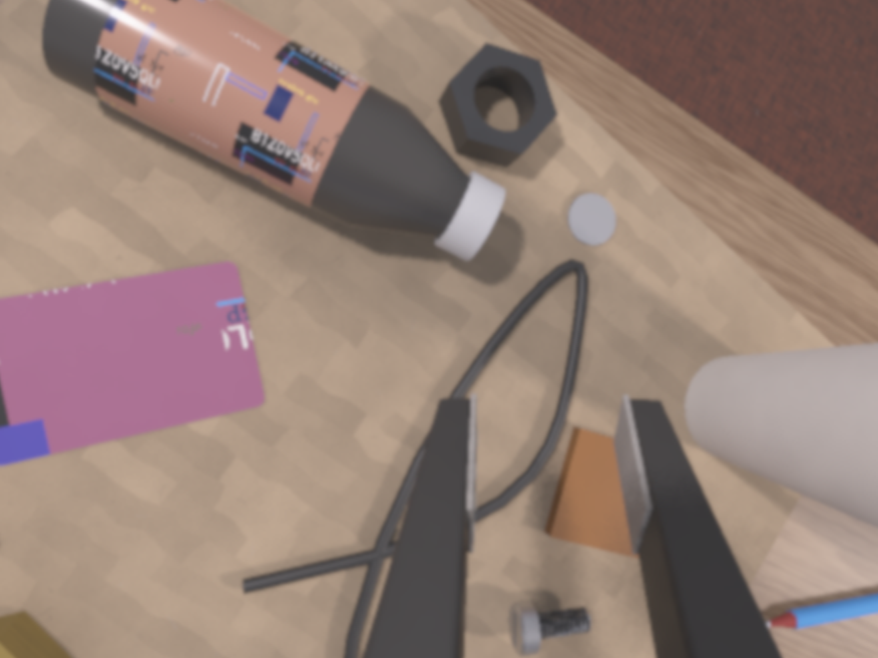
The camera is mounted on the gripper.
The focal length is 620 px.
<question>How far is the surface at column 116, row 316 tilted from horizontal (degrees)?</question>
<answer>0 degrees</answer>
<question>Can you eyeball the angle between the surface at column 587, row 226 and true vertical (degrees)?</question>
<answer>90 degrees</answer>
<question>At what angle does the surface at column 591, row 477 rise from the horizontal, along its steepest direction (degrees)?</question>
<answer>0 degrees</answer>
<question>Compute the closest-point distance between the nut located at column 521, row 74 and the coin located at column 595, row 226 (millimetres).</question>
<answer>31 mm</answer>
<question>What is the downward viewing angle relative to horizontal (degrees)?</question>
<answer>78 degrees</answer>
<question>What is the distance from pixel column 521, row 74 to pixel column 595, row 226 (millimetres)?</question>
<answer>69 mm</answer>
